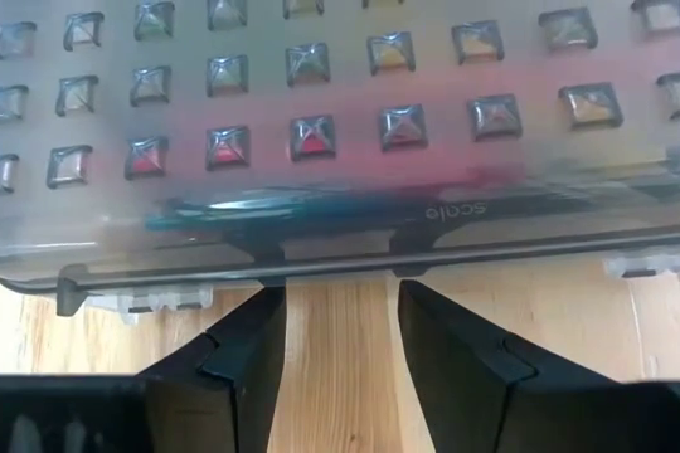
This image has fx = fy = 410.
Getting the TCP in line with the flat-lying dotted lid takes 0.028 m left and 0.044 m up.
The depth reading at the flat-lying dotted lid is 0.083 m.
